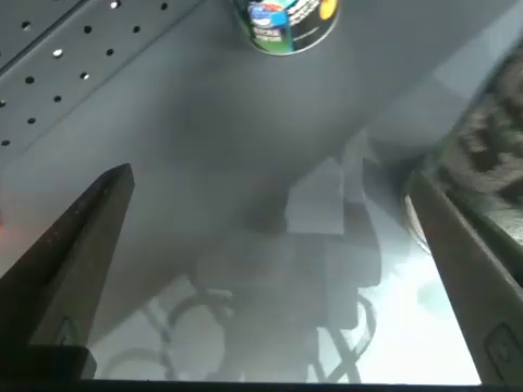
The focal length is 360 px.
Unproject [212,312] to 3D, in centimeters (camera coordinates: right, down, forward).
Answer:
(-3.0, 6.9, 20.8)

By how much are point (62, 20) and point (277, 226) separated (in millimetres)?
178

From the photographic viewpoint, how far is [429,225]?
0.389 ft

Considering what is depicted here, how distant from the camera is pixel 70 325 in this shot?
3.17 inches

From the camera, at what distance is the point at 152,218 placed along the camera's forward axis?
0.227 metres

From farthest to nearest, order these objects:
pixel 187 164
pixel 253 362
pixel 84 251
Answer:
1. pixel 187 164
2. pixel 253 362
3. pixel 84 251

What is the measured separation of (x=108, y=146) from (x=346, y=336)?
0.197m

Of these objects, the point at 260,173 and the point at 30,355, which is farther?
the point at 260,173

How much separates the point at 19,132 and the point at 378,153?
24.4 centimetres

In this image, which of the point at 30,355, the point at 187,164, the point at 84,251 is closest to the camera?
the point at 30,355

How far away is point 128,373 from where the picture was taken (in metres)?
0.206

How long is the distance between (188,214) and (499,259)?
0.559ft

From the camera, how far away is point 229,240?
8.52 inches

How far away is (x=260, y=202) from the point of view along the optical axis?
0.219 metres

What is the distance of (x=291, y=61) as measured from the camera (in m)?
0.237

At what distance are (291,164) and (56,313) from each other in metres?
0.167

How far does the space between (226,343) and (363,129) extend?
15.0 cm

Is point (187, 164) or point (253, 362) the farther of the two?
point (187, 164)

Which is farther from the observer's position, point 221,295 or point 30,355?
point 221,295

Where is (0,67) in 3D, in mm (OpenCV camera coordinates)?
(-156, -77, 202)

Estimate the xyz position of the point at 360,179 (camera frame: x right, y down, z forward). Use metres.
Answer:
(0.059, -0.009, 0.213)

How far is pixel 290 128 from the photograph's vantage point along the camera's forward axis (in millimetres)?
227

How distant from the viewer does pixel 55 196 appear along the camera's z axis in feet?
0.794
